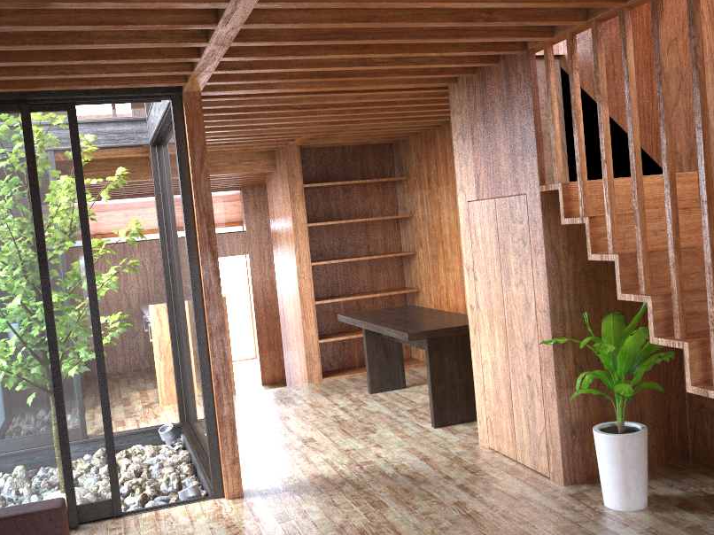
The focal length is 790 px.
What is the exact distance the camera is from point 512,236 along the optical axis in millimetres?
4384

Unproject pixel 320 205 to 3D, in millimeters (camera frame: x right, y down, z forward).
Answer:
(-375, -637, 8013)

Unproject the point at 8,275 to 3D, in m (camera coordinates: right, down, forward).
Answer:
(-1.82, 0.04, 4.11)

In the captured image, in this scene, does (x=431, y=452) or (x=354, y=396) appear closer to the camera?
(x=431, y=452)

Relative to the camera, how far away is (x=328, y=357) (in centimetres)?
807

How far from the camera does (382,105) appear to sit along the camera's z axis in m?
5.53

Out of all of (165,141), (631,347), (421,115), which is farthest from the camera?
(421,115)

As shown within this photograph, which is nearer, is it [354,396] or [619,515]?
[619,515]

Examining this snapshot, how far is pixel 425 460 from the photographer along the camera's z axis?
483 cm

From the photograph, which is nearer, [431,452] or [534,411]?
[534,411]

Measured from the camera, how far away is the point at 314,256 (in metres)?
8.00

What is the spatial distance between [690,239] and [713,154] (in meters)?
0.49

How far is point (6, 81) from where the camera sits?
12.6ft

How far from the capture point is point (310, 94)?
4.79 m

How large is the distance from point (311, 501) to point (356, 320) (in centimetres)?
229

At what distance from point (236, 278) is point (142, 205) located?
279 cm

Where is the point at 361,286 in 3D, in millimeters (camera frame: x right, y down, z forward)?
(51, 198, 8169)

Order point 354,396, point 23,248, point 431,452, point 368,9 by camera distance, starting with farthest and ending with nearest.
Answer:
point 354,396, point 431,452, point 23,248, point 368,9

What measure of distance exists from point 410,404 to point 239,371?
5334mm

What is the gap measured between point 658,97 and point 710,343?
1010mm

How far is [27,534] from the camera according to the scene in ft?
10.1

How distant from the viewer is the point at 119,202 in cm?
949

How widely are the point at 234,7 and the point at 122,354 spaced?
24.1 feet
